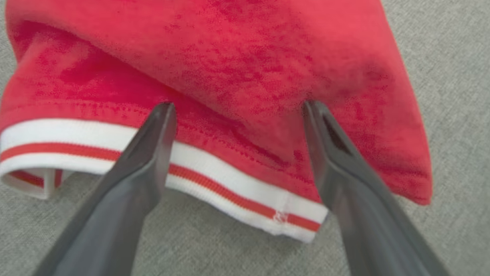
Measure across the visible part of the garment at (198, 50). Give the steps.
True size: about 14.5 cm
Edges: (13, 50), (397, 50)
Apparent size = 397 - 13 = 384 px
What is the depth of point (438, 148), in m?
0.163
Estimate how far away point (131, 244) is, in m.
0.072
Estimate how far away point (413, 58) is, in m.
0.193
